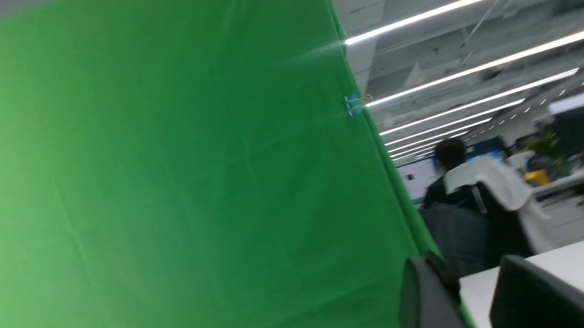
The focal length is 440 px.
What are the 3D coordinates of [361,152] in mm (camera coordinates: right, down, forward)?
(100, -16, 637)

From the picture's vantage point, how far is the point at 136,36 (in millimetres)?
669

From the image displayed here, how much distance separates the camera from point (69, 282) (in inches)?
27.67

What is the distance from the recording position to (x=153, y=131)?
0.671 meters

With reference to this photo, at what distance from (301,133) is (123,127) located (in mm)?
271

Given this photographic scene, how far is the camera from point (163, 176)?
672mm

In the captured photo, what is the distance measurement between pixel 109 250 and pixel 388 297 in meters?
0.430

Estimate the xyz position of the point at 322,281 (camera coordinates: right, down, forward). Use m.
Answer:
(0.046, 0.175, 0.655)

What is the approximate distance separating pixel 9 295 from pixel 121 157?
0.303 meters

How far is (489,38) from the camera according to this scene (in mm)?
4516

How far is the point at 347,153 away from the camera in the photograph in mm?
639

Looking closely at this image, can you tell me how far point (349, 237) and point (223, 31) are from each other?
1.162ft

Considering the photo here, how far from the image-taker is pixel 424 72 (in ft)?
15.434

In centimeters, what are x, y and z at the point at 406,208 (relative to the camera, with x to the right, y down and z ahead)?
(16.5, 6.5, 63.5)

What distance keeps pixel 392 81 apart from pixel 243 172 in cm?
438.5

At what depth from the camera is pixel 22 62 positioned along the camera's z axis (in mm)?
699

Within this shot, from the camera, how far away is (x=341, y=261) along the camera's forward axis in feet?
2.128

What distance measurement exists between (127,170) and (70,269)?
7.34 inches
